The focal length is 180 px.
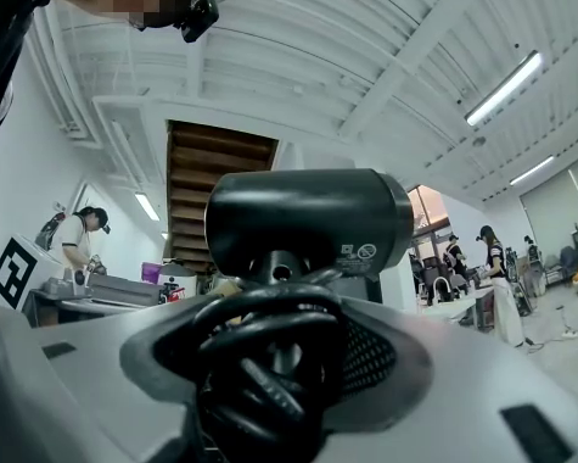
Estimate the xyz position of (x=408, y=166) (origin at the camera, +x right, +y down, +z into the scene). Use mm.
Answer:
(1890, -974, 2500)

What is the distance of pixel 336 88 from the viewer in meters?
1.468

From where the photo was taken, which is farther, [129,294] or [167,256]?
[167,256]

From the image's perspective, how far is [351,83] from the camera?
1412 mm

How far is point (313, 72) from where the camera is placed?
1.313m

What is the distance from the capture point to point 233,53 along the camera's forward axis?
1074mm

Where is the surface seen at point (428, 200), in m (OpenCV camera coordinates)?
(4.910, -0.962, 5.534)

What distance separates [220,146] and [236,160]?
0.823ft

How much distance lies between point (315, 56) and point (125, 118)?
2106mm

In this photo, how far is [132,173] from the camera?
2071 millimetres

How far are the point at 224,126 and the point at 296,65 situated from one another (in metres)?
0.901

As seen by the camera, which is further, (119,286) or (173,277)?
(173,277)

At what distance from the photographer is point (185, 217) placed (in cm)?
228.2

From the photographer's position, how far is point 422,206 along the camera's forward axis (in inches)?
226.20

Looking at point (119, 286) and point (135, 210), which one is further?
point (135, 210)

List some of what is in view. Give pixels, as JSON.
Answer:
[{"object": "dryer", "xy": [304, 221]}]

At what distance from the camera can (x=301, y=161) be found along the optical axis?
5.933 ft

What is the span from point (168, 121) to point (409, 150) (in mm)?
3182
